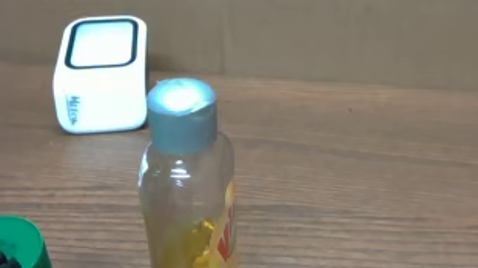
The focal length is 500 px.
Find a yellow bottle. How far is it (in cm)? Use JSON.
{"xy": [185, 168], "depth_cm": 22.5}
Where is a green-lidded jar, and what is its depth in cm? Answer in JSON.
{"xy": [8, 234], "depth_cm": 25.3}
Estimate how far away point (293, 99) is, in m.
0.593
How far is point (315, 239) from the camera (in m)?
0.373
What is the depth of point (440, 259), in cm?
35.6
